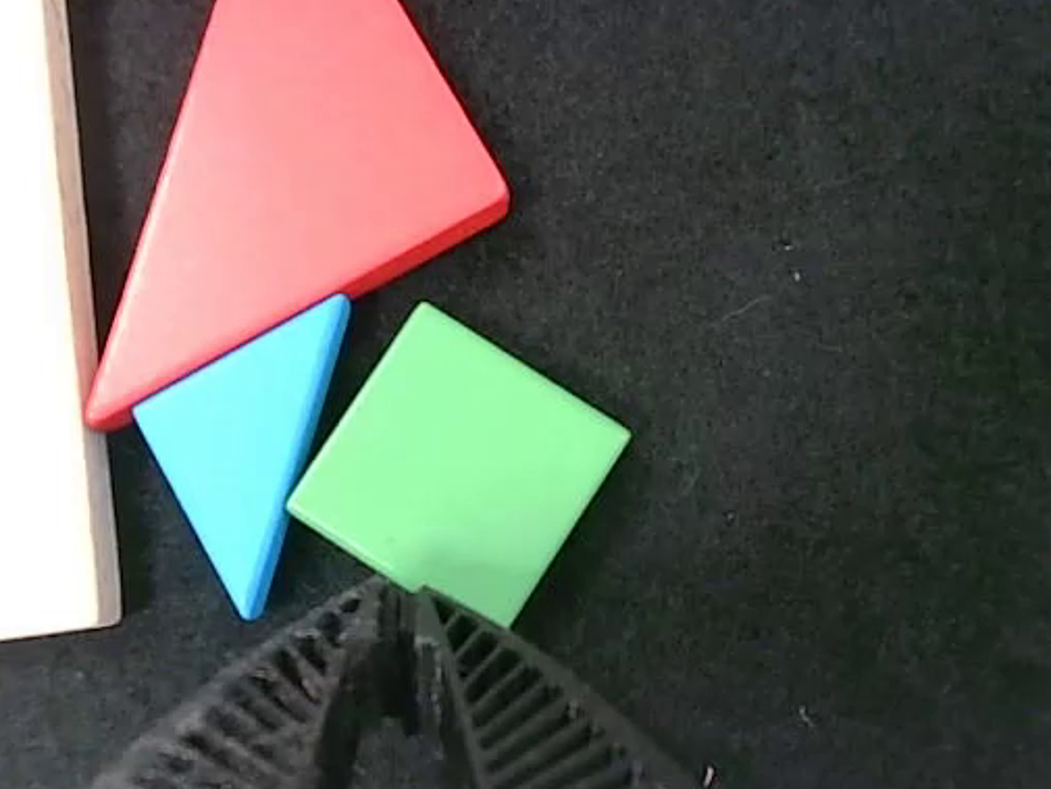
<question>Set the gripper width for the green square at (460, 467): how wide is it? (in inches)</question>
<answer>1.3 in</answer>
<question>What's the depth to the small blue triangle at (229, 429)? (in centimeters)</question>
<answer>13.0 cm</answer>
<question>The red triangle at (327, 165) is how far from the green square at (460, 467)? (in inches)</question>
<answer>1.8 in</answer>
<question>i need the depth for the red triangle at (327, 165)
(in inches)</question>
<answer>5.2 in</answer>
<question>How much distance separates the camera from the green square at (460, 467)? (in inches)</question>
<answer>5.1 in</answer>
